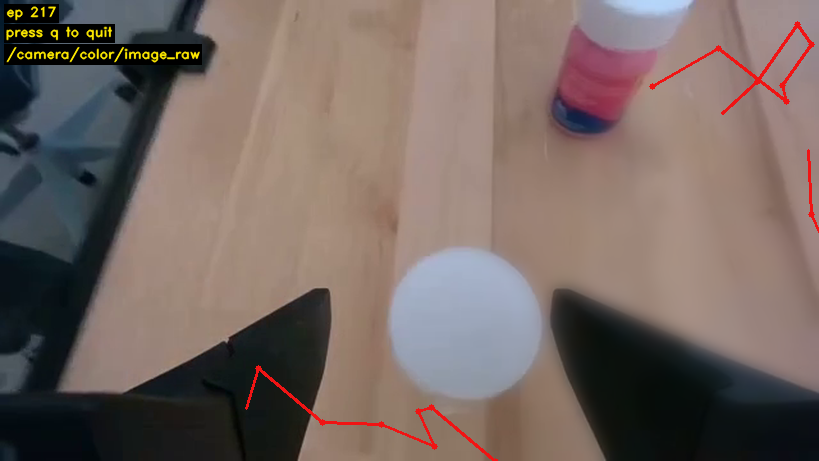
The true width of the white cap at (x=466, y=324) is 4.5 centimetres.
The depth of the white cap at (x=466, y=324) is 12.1 centimetres.
